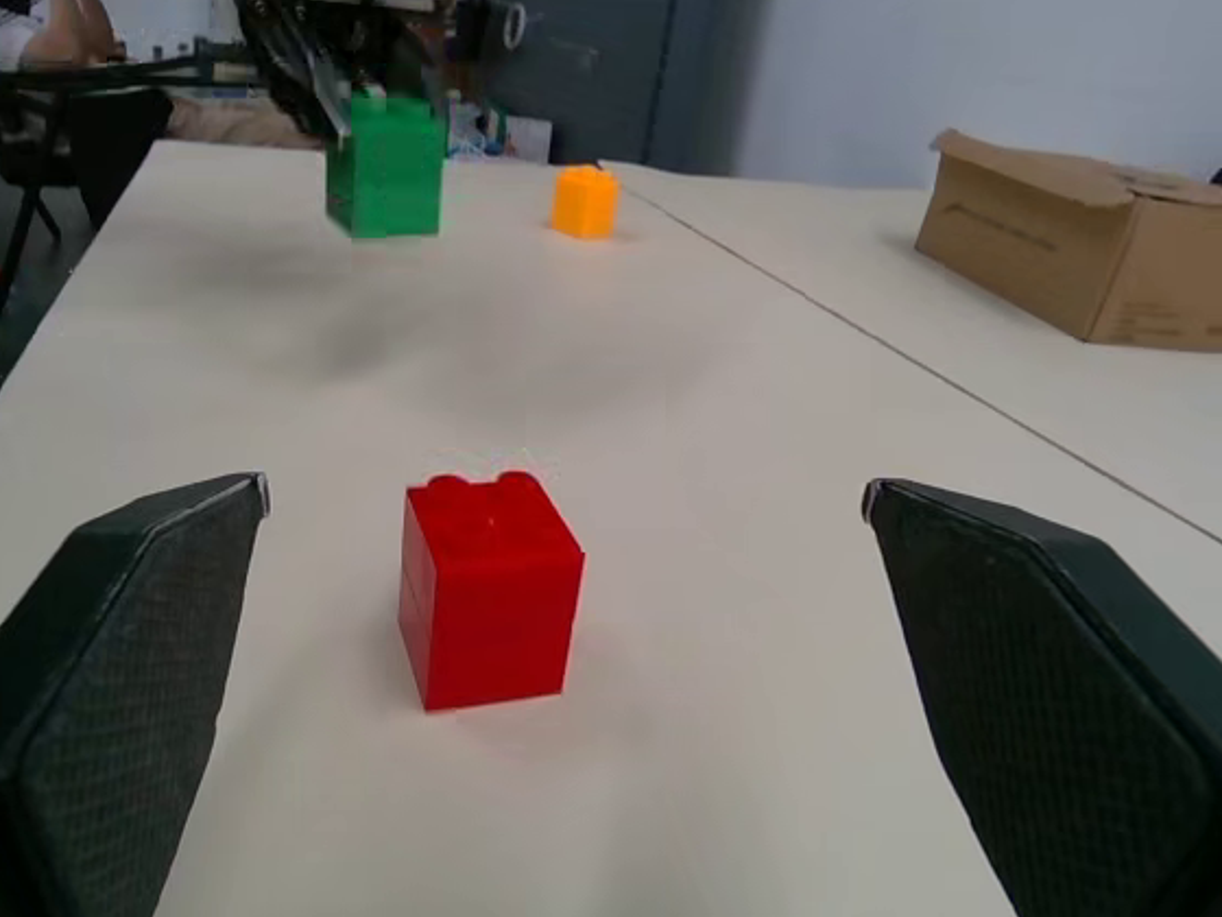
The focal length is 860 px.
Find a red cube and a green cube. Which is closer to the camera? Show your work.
Red cube: pixel (494, 562), depth ≈ 17.2 cm
Green cube: pixel (382, 169), depth ≈ 30.4 cm
Comparison: 17.2 < 30.4
Closer: red cube
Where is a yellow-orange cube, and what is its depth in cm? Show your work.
Pixel: (585, 195)
Edges: (557, 198), (615, 207)
Span in the image = √((615 − 557)² + (207 − 198)²) = 59 px
True span ≈ 3.9 cm
Depth = focal length × true span / span in the image = 860 × 3.9 / 59 = 56.8 cm
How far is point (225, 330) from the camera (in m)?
0.35
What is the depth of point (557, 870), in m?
0.15
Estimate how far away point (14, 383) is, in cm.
29.1
